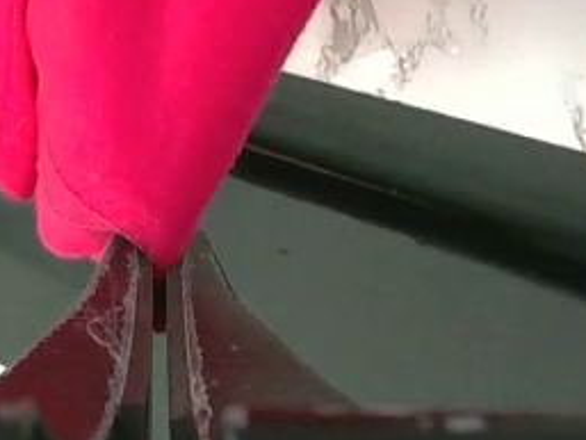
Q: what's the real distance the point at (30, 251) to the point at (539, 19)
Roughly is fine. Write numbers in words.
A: One hundred ninety-two millimetres.
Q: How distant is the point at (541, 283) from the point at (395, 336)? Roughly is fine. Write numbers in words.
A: Forty-five millimetres.
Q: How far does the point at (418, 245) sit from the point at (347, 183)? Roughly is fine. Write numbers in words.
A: Twenty-six millimetres.
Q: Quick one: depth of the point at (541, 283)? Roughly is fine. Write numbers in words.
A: Two hundred thirty-four millimetres.
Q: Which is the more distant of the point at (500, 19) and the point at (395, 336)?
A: The point at (395, 336).
